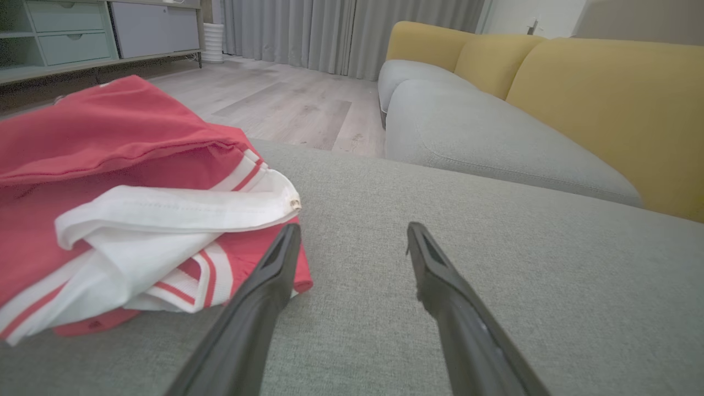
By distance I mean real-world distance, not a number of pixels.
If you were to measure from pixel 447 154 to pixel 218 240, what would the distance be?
523mm

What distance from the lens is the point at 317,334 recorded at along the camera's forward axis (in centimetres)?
15.6

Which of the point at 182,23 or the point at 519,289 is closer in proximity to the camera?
the point at 519,289

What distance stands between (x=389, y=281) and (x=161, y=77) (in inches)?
100.58

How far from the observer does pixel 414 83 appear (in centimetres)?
129.0

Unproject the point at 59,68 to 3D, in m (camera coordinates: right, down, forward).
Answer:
(-1.518, -0.679, 1.333)

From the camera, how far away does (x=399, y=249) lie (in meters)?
0.224

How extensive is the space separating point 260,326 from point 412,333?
0.126 m

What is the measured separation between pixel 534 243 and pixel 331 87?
269.6 cm

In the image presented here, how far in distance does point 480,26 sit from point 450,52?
0.924 meters

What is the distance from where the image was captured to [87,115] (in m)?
0.153

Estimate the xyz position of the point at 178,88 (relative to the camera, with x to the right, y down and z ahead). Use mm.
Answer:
(-1188, -751, 1846)

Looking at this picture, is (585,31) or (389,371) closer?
(389,371)

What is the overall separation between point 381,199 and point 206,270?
0.188 m

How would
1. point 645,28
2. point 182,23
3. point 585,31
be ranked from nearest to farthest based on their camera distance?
point 645,28 → point 585,31 → point 182,23

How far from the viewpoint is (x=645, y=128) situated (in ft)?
2.209

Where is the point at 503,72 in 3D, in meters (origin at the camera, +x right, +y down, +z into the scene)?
(0.855, -0.708, 1.525)

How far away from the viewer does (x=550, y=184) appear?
1.874 ft

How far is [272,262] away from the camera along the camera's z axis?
0.276 ft

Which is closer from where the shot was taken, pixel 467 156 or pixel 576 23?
pixel 467 156

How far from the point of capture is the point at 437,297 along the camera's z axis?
0.079 m

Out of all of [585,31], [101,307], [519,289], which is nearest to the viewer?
[101,307]

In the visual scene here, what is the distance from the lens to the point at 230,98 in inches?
72.26
